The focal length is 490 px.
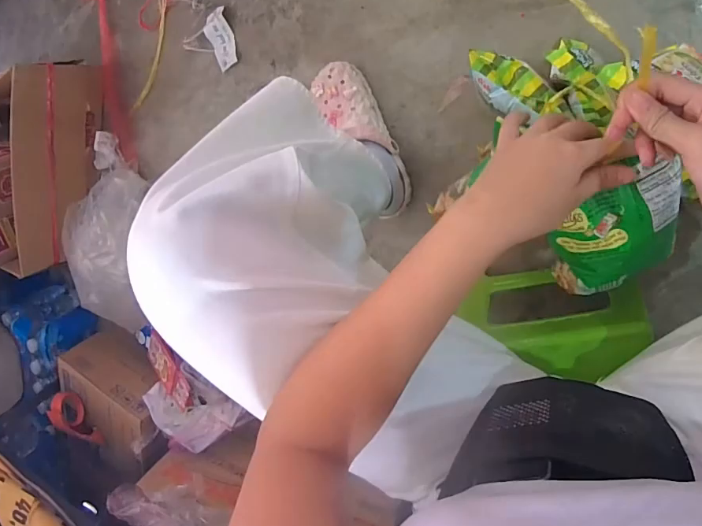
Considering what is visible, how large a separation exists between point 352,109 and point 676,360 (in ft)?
1.855

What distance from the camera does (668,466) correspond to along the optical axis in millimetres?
279

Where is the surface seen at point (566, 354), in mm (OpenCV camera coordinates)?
(246, 107, 512)

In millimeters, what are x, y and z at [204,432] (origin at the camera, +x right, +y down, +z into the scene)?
(-310, 334, 913)

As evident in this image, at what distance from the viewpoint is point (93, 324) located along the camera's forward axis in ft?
3.573

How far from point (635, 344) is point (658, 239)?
0.175 m

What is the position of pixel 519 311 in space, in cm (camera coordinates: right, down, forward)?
(28.3, 8.3, 78.4)

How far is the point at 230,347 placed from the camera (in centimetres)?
36.3

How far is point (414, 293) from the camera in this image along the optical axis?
0.325 meters

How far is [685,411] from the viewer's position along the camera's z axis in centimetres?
33.3

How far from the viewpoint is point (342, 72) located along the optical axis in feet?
2.339

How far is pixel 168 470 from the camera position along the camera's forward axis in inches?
34.47

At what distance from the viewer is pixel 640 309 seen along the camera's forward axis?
0.520 m

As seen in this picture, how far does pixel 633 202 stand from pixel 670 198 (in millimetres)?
34

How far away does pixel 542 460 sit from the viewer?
29.5 cm

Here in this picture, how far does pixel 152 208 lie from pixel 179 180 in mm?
34
